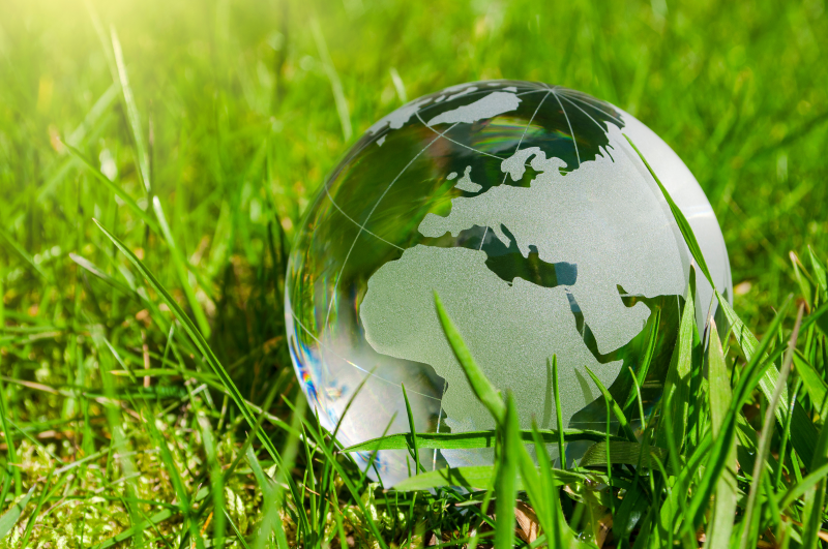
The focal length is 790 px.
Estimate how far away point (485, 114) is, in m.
0.153
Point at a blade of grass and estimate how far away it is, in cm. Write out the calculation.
Location: (475, 439)
Opposite edges: (343, 450), (622, 437)
Size in pixels = sqrt((622 - 343)**2 + (450 - 437)**2) = 279 px
True size ~ 4.9 cm
Distance from the camera = focal length * true size / size in pixels = 790 * 4.9 / 279 = 13.9 cm
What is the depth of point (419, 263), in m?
0.138
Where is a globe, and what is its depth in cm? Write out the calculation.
Location: (491, 267)
Opposite edges: (292, 357), (692, 177)
Size in pixels = sqrt((692 - 292)**2 + (357 - 177)**2) = 439 px
True size ~ 7.9 cm
Distance from the camera = focal length * true size / size in pixels = 790 * 7.9 / 439 = 14.2 cm
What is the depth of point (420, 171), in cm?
14.7
